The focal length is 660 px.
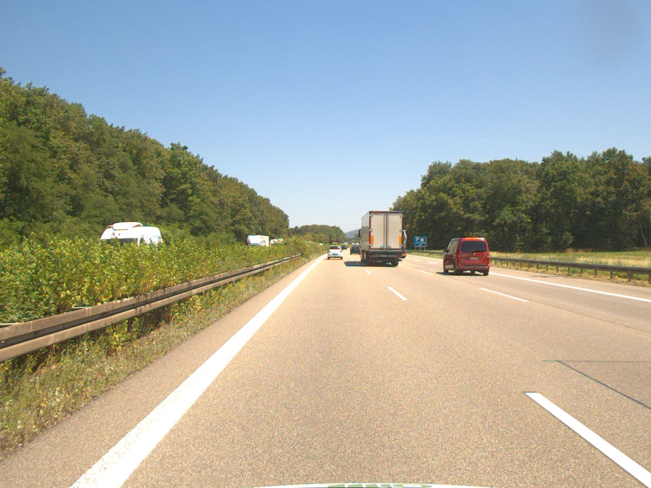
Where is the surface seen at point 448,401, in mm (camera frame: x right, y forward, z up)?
(1207, 6427, -1478)

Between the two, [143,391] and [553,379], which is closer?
[143,391]

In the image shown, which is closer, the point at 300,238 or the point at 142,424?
the point at 142,424

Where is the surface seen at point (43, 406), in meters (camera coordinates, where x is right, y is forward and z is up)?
(-2.65, 6.28, -1.46)

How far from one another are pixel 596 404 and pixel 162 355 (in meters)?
5.73

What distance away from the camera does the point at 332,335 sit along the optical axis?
11.1 meters

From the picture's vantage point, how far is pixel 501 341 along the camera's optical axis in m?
10.5

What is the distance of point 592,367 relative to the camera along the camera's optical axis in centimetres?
826

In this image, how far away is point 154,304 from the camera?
10965mm

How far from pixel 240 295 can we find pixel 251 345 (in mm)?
8380

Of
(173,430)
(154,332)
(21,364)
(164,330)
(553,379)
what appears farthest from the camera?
(154,332)

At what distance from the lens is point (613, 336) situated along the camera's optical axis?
1126 centimetres

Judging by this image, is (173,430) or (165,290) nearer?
(173,430)

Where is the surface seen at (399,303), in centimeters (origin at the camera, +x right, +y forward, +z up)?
(196, 1737, -151)

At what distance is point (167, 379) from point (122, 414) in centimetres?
154

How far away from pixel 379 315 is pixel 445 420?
8.59 metres

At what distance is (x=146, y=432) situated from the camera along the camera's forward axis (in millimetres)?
5418

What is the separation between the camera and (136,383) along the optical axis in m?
7.24

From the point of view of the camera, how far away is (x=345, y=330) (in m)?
11.9

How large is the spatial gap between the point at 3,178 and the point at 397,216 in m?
40.8

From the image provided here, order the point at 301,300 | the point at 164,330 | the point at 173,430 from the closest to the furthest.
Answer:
the point at 173,430, the point at 164,330, the point at 301,300

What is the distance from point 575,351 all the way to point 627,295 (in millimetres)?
12290

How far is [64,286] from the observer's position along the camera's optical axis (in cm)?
841
